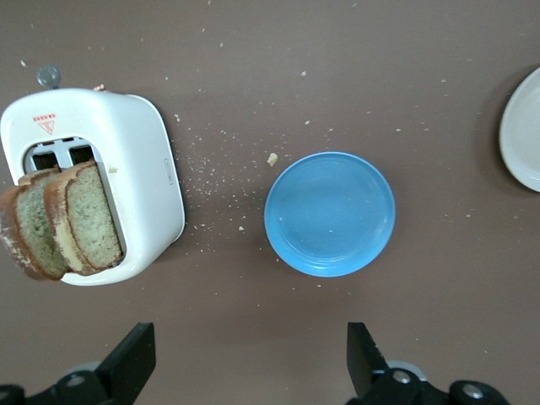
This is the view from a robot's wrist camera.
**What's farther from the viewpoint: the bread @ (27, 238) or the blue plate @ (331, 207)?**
blue plate

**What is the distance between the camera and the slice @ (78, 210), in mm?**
308

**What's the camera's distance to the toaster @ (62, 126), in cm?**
34

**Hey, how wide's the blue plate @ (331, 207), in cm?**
20

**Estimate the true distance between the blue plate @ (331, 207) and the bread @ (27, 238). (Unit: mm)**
384

